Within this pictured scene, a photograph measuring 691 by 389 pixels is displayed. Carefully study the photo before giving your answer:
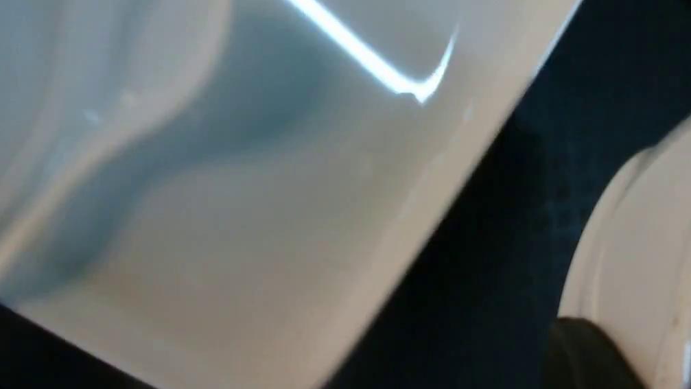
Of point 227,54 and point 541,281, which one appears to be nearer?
point 227,54

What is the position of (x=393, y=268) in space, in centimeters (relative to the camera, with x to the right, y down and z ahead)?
(1.7, 2.6, 21.7)

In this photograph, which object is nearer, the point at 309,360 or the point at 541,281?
the point at 309,360

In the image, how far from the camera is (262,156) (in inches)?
8.47

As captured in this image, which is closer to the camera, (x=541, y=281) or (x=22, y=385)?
(x=22, y=385)

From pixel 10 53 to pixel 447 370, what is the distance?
19.0cm

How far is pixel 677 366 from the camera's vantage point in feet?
0.315

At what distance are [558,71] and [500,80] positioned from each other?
37mm

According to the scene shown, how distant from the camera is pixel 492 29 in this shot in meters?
0.209

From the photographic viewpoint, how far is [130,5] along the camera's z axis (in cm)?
19.8

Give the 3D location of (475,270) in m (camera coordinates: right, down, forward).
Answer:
(0.052, 0.030, 0.244)

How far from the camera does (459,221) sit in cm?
23.9

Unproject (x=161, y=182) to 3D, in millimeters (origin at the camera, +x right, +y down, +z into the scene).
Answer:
(-62, -4, 213)

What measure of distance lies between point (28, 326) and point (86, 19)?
0.105 metres

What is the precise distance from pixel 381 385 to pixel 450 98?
115 mm

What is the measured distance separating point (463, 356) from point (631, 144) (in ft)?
0.357

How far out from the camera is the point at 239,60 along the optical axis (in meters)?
0.207

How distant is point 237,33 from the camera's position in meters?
0.205

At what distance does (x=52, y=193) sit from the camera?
0.205m

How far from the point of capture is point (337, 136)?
0.711ft
